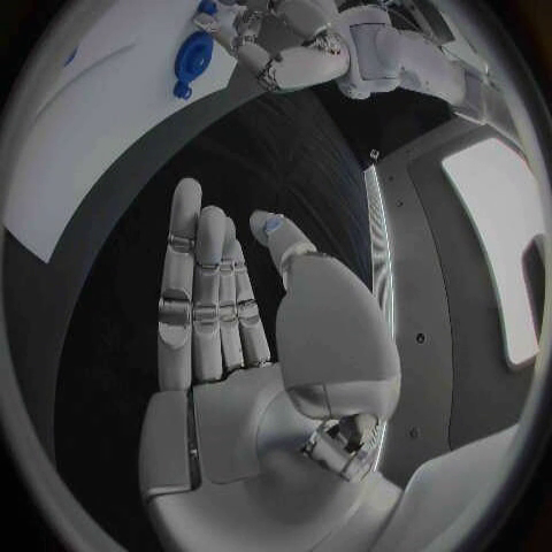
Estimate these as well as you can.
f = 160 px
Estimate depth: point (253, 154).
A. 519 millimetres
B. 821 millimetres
B

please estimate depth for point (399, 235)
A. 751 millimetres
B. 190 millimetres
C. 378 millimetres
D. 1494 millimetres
D

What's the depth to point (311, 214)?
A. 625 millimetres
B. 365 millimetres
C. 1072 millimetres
C

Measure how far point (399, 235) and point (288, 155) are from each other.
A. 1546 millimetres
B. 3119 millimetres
A

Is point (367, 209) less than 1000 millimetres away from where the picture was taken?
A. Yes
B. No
B

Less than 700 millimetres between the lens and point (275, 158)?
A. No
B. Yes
A

